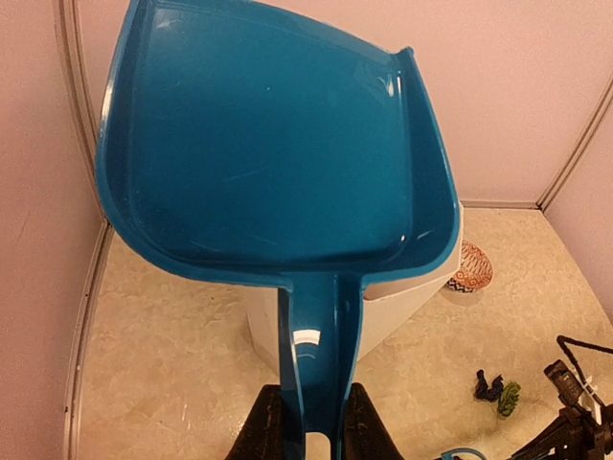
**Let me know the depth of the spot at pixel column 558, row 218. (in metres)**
0.850 metres

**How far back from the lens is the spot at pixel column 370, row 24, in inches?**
18.2 inches

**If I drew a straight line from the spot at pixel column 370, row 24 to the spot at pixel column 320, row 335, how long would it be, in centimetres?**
52.7 centimetres

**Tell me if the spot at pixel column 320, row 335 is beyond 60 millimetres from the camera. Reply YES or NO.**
YES

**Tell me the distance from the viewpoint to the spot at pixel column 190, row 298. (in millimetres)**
514 millimetres

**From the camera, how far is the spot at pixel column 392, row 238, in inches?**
4.7 inches

